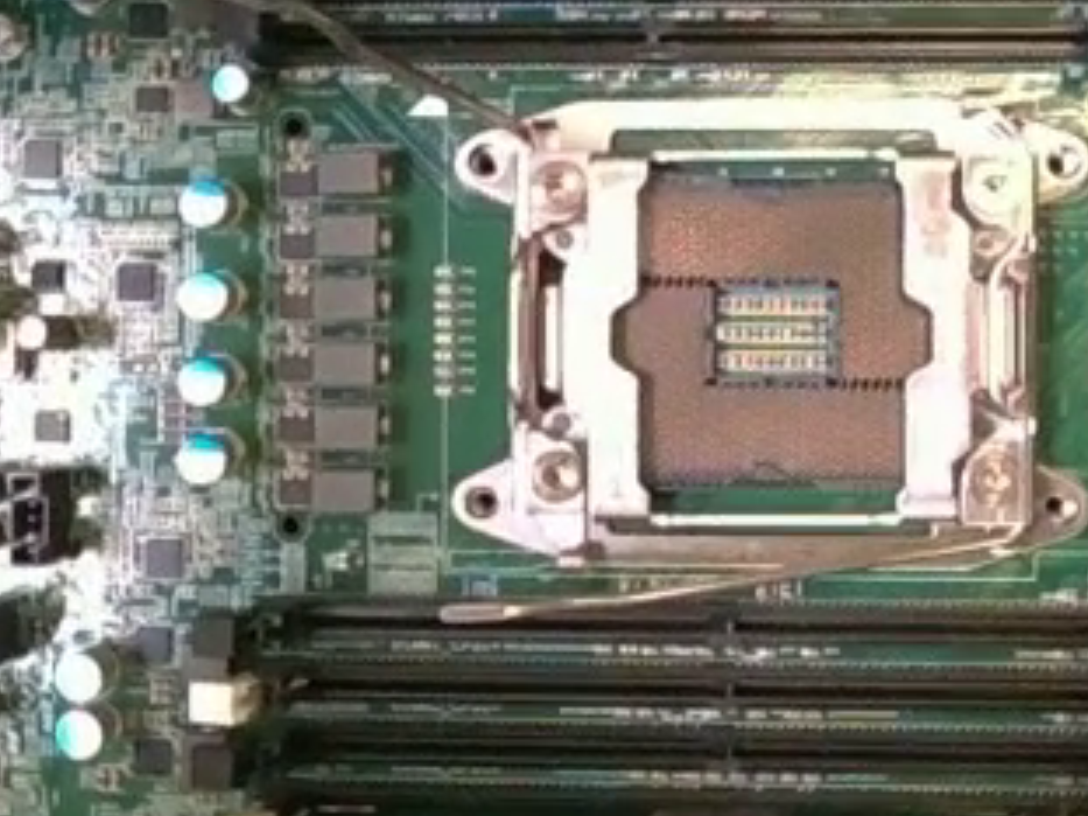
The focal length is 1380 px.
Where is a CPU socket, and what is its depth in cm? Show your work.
Location: (774, 295)
Opposite edges: (512, 330), (1033, 330)
Size in the image = 1033 - 512 = 521 px
Real size ≈ 8.3 cm
Depth = focal length * real size / size in the image = 1380 * 8.3 / 521 = 22.0 cm
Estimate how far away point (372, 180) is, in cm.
22.4
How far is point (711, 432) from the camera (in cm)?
22.5
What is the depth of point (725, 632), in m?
0.223
